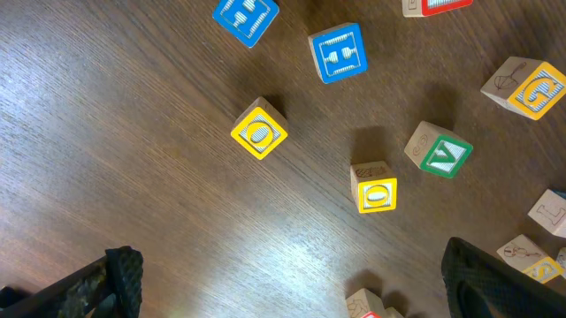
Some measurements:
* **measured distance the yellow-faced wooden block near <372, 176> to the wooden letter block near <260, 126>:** 0.098 m.
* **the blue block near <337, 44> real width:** 0.032 m.
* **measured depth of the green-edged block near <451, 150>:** 0.211 m.
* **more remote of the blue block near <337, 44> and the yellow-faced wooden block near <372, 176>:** The yellow-faced wooden block.
